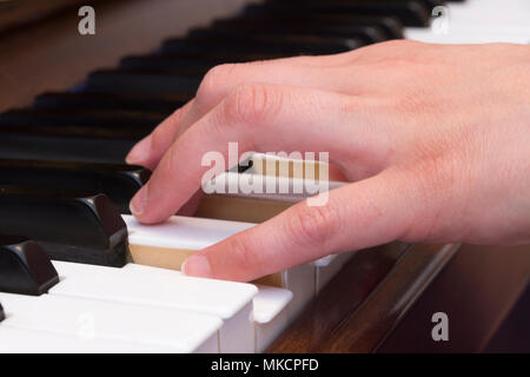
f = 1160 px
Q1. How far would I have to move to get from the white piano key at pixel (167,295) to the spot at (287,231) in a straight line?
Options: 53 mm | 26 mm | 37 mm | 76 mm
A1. 37 mm

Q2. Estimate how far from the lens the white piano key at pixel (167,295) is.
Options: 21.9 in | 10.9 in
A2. 10.9 in

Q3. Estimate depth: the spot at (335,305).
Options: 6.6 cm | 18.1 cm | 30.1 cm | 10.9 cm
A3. 30.1 cm

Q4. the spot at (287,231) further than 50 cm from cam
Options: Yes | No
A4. No

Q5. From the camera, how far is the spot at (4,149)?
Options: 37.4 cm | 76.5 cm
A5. 37.4 cm

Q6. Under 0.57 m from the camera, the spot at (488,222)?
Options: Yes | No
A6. Yes

